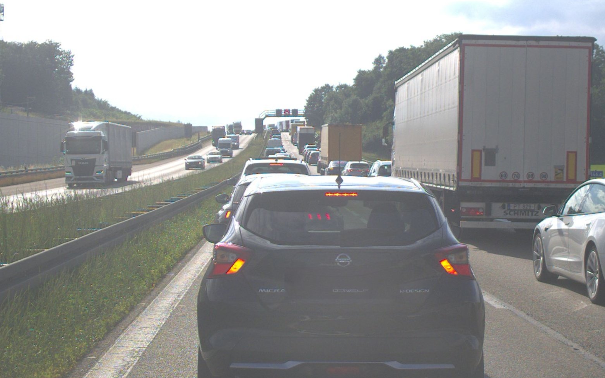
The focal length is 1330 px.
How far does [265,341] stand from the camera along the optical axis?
7.45 metres

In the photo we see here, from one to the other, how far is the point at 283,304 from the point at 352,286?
413 mm

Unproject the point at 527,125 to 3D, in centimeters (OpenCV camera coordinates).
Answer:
(424, -119, 2502)

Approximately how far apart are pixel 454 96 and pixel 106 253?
13.7 metres

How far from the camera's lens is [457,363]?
7.36 meters

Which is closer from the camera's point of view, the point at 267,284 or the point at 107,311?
the point at 267,284

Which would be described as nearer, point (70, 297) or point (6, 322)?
point (6, 322)

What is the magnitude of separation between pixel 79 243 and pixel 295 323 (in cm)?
687

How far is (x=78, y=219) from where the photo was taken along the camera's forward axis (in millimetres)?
16245

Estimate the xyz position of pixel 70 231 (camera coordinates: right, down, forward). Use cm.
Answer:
(-254, 46, 1449)

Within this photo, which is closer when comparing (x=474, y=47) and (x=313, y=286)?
(x=313, y=286)

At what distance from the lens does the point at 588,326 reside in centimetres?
1293

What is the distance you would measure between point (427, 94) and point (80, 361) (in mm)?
23242

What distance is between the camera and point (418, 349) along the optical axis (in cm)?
751

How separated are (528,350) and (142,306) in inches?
189

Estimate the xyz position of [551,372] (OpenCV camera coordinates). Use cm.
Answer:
(189, 138, 1010)

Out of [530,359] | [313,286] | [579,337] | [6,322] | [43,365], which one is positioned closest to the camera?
[313,286]

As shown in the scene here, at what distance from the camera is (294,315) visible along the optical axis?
7293mm

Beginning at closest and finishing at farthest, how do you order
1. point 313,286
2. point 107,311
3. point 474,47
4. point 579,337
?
point 313,286 < point 579,337 < point 107,311 < point 474,47

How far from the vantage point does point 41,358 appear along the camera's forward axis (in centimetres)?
949

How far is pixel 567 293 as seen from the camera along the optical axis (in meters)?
16.2

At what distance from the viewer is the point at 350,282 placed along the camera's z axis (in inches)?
295

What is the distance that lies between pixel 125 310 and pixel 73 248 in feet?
2.72
